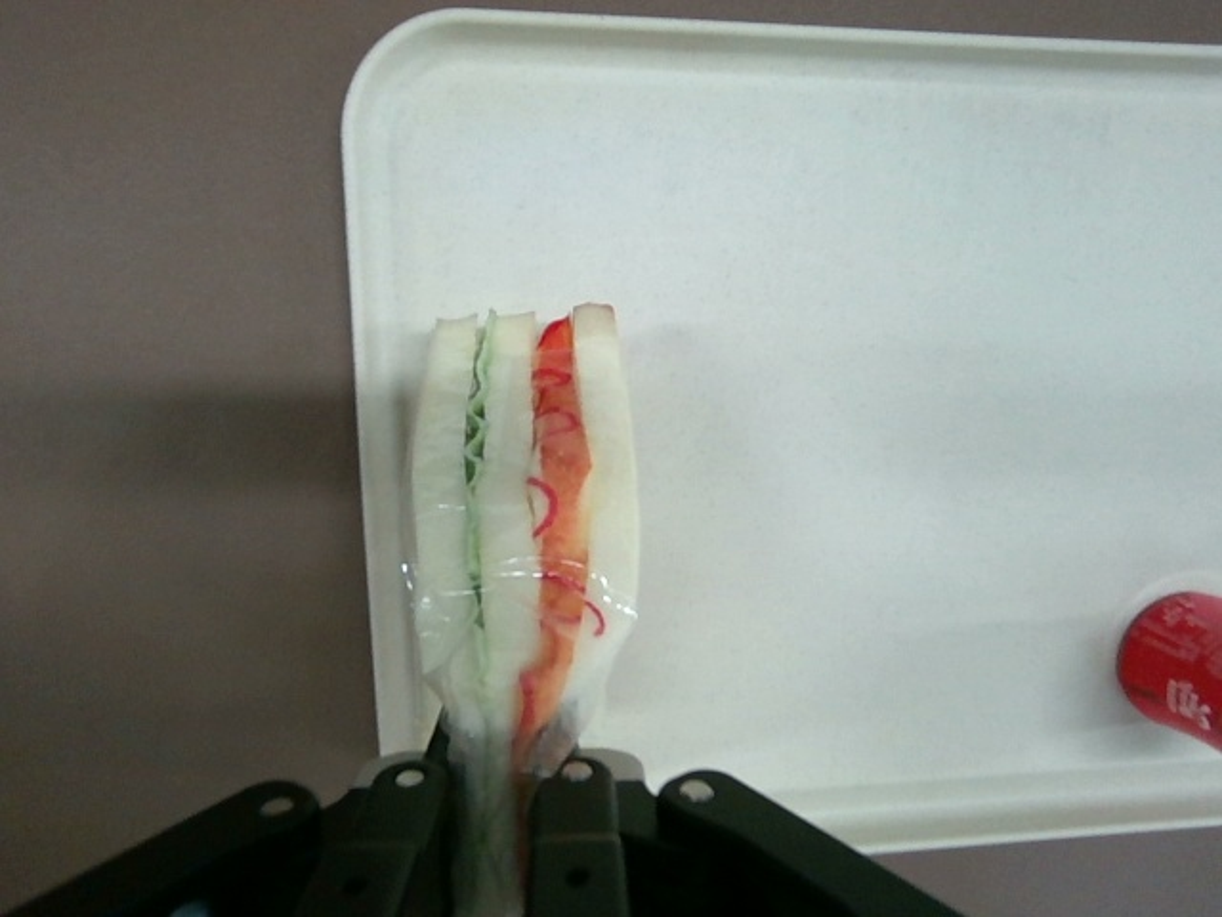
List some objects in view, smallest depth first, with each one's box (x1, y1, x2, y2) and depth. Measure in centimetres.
white plastic tray: [344, 11, 1222, 850], 24.5 cm
red can: [1117, 592, 1222, 751], 25.9 cm

